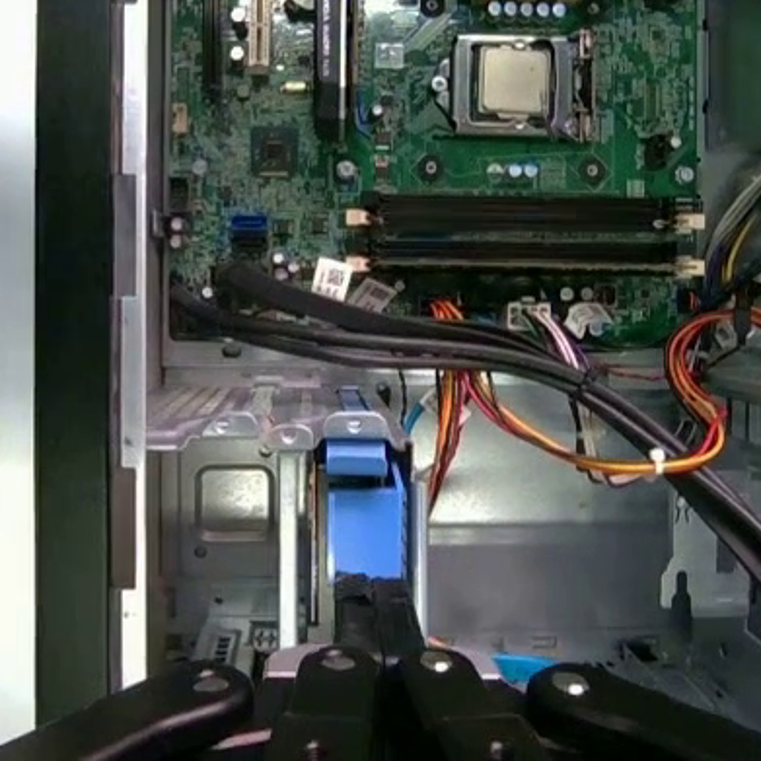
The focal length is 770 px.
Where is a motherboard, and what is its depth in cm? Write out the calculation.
Pixel: (433, 30)
Endpoints: (170, 87), (699, 87)
Span in pixels = 699 - 170 = 529 px
Physical span ≈ 24.3 cm
Distance from the camera = focal length · physical span / span in pixels = 770 · 24.3 / 529 = 35.4 cm
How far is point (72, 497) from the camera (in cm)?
19.2
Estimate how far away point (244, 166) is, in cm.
34.7
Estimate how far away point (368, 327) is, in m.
0.28
